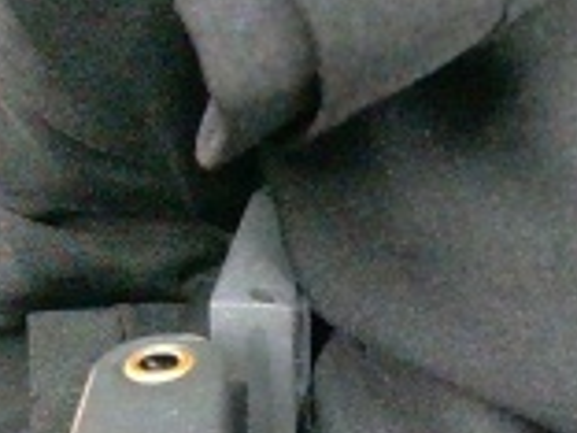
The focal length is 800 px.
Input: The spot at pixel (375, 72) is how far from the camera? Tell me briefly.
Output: 6.4 centimetres, roughly.
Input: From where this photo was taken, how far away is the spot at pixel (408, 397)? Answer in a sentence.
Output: It's about 8.5 centimetres away.
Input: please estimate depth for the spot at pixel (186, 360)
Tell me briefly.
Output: Approximately 7.6 centimetres.
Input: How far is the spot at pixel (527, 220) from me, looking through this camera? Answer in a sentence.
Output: That's 7.7 centimetres.
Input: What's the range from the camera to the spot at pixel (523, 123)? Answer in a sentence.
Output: I'd say 7.5 centimetres.
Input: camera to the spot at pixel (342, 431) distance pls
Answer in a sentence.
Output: Its depth is about 8.5 centimetres.
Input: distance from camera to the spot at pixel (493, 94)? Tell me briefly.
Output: About 7.5 centimetres.
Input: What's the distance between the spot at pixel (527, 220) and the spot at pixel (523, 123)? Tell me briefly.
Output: Roughly 1.0 centimetres in a straight line.
